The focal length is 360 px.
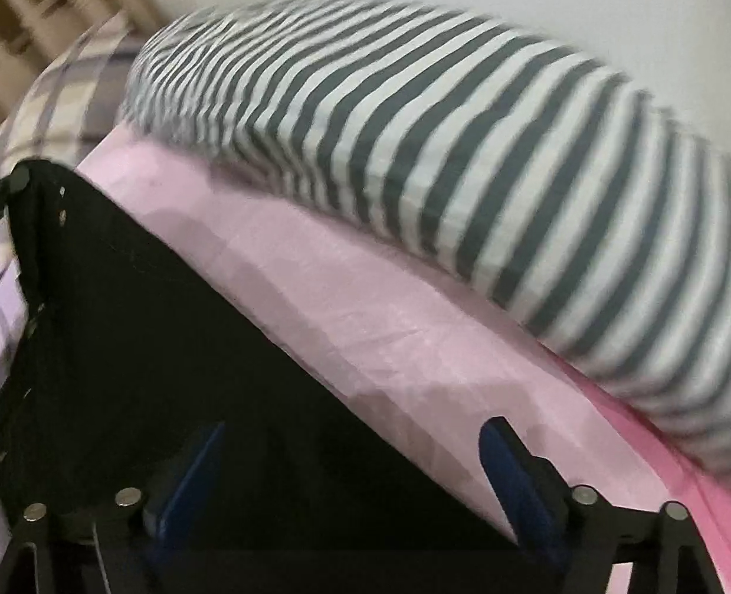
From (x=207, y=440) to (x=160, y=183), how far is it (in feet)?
0.944

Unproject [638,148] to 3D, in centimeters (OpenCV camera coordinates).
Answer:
(10.2, -5.7, 9.9)

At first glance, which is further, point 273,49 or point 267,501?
point 273,49

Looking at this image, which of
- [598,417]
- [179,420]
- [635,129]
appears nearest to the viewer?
[635,129]

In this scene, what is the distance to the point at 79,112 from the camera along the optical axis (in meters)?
0.407

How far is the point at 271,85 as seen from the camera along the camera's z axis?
16.6 centimetres

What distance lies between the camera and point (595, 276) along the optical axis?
10.5 centimetres

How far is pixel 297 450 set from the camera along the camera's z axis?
152mm

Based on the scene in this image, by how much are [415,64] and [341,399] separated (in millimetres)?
158

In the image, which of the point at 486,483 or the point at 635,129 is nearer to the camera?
the point at 635,129

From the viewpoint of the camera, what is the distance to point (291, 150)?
0.173m

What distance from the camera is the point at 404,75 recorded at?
0.435 feet

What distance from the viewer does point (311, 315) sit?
0.193 m

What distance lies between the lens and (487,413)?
149mm

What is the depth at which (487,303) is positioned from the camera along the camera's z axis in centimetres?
17.1

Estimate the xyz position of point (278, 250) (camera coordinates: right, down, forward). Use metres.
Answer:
(-0.053, -0.029, 0.217)

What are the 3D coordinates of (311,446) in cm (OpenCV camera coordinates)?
(-2.4, 6.6, 15.2)

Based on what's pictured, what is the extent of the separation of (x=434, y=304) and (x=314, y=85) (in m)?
0.122

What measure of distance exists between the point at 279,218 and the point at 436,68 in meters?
0.136

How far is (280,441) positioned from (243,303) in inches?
3.52

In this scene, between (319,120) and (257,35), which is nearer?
(319,120)

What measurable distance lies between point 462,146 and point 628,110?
0.077 meters

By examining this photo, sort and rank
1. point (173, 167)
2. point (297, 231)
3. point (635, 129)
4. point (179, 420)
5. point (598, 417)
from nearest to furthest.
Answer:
point (635, 129)
point (598, 417)
point (179, 420)
point (297, 231)
point (173, 167)
